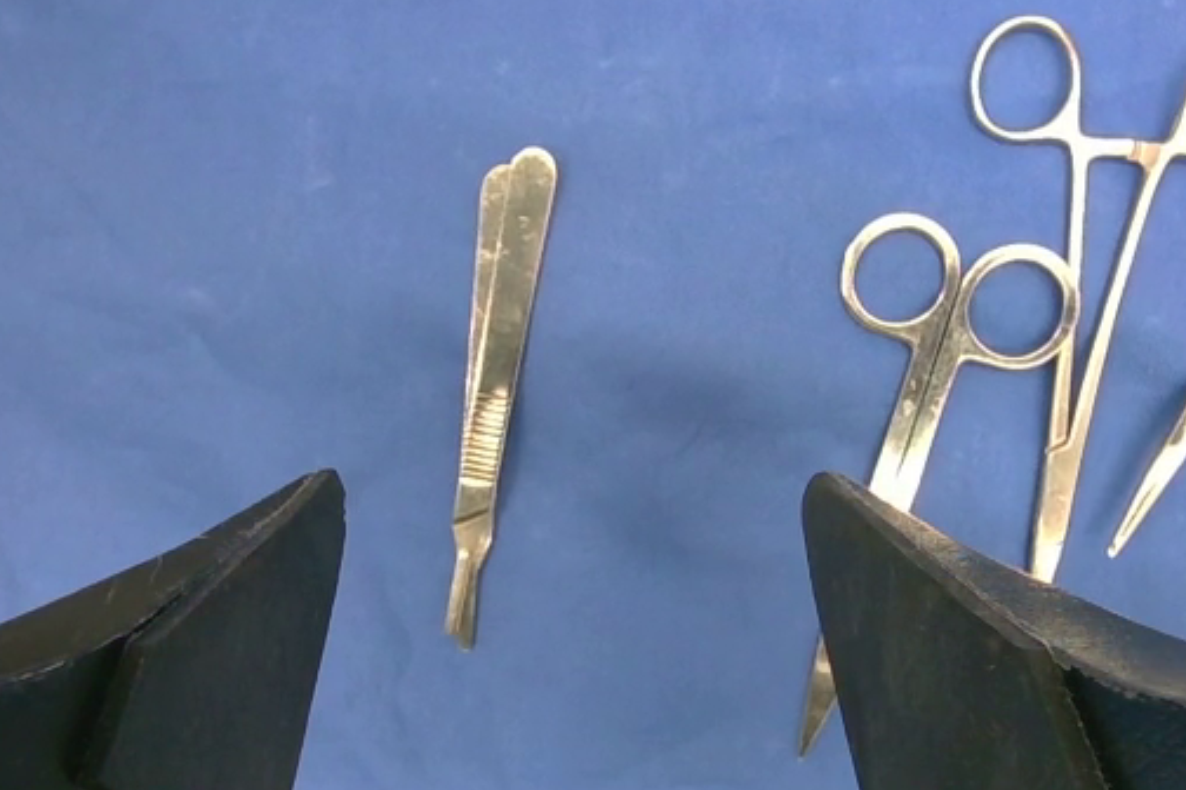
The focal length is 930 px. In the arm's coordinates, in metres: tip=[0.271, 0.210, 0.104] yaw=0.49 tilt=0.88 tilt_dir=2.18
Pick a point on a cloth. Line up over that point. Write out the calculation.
Cloth: pixel (163, 118)
Spot straight below the gripper: (626, 457)
Gap right in the image ≈ -0.120 m
Gap up in the image ≈ 0.088 m
Image right, in the arm's axes = (cos(yaw), sin(yaw)) = (cos(0.49), sin(0.49)) = (0.882, 0.471)
Image up, in the arm's axes = (-sin(yaw), cos(yaw)) = (-0.471, 0.882)
Move = gap right · image right + gap up · image up = -0.120 · (0.882, 0.471) + 0.088 · (-0.471, 0.882) = (-0.147, 0.021) m
New position = tip + move = (0.271, 0.210) + (-0.147, 0.021) = (0.124, 0.231) m
Length of the move = √((-0.147)² + 0.021²) = 0.148 m
Already lined up (within 0.02 m)? 0.148 ≥ 0.02, so no
